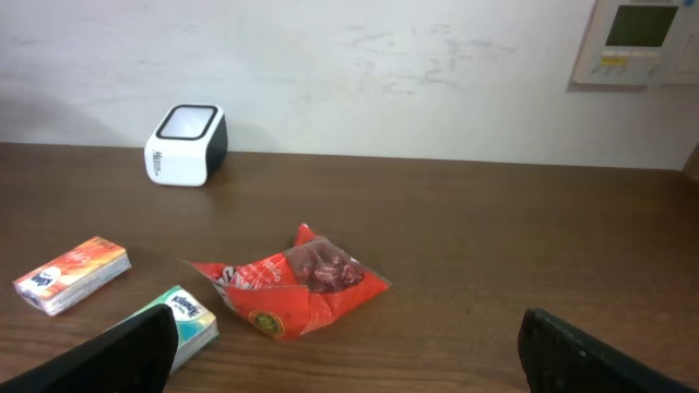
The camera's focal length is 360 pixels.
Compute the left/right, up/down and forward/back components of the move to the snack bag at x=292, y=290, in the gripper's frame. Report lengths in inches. In the end effector's own frame, reaching the snack bag at x=292, y=290 takes a move of 1.7 inches to the left, 4.4 inches down and 5.8 inches forward.
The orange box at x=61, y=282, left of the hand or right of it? Left, judging by the image.
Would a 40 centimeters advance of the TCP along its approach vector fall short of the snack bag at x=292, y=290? no
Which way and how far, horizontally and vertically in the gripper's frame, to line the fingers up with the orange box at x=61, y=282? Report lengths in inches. The gripper should go 9.8 inches to the left and 4.9 inches down.
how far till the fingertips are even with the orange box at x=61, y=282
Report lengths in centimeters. The orange box at x=61, y=282 is 17.3 centimeters ahead.
